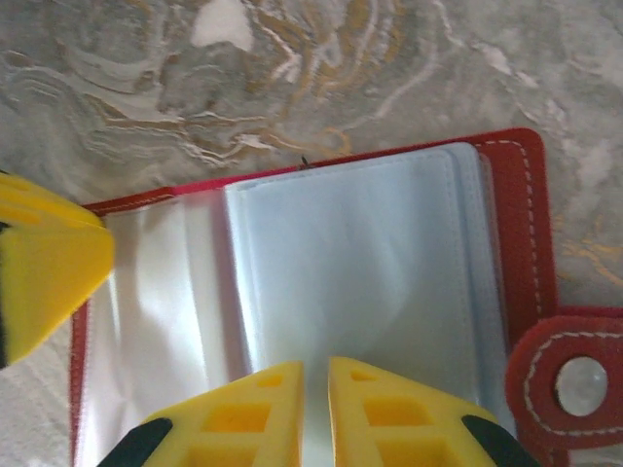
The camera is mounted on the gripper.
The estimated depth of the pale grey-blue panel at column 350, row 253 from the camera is 0.091 m.
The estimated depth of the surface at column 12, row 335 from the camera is 0.092 m.
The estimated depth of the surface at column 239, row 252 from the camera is 0.106 m.
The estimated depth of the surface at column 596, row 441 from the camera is 0.082 m.
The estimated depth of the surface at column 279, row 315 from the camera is 0.100 m.
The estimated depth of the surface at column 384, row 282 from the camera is 0.089 m.
